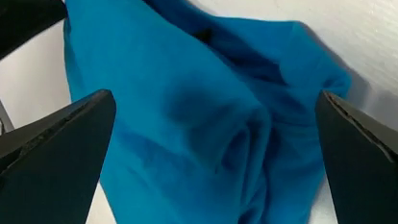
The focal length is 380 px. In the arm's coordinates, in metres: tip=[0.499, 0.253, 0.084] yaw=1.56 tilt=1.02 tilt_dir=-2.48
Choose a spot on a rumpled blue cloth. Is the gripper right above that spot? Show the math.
Rumpled blue cloth: pixel (183, 128)
Where the gripper would land: (299, 77)
Gap right in the image ≈ -0.024 m
Gap up in the image ≈ -0.019 m
Image right, in the arm's axes = (cos(yaw), sin(yaw)) = (cos(1.56), sin(1.56)) = (0.011, 1.000)
Image up, in the arm's axes = (-sin(yaw), cos(yaw)) = (-1.000, 0.011)
Move = gap right × image right + gap up × image up = -0.024 × (0.011, 1.000) + (-0.019) × (-1.000, 0.011) = (0.019, -0.024) m
New position = tip + move = (0.499, 0.253) + (0.019, -0.024) = (0.518, 0.229) m
Distance to move = √(0.019² + (-0.024)²) = 0.031 m
Lined up (within 0.02 m)? 0.031 ≥ 0.02, so no
